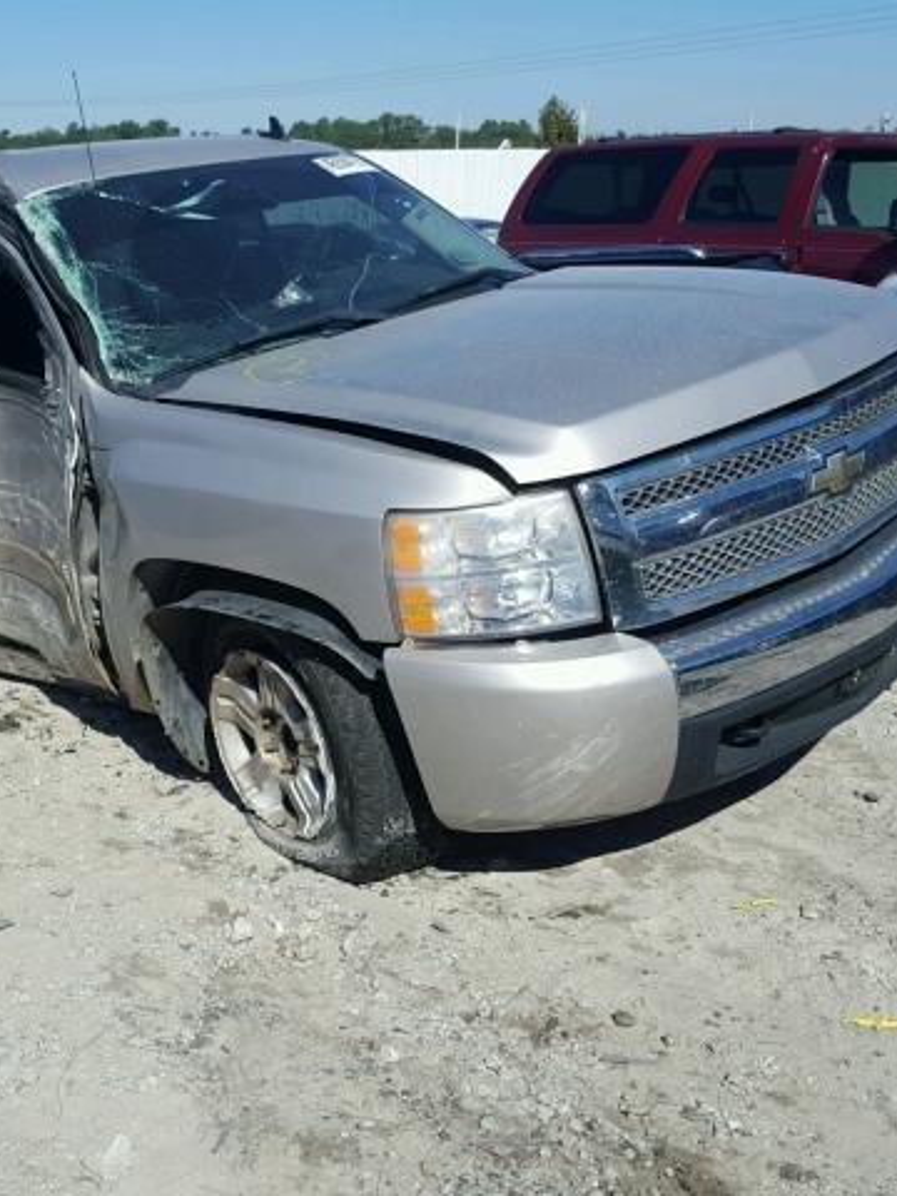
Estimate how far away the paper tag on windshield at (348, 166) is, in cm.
558.2
